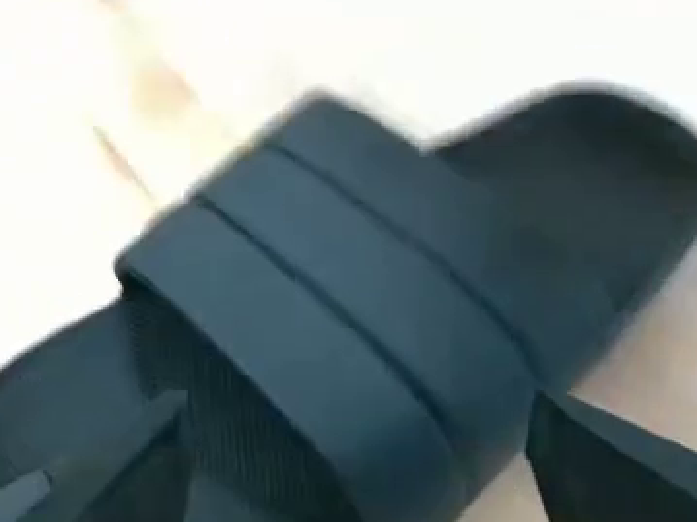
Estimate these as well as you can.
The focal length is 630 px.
1. If the gripper moves 4.7 centimeters in the direction it points, is it still short of the strap near (298, 352), or not?
Nope.
2. Left of the end effector or right of it, where's the strap near (298, 352)?
Left for the strap near (298, 352).
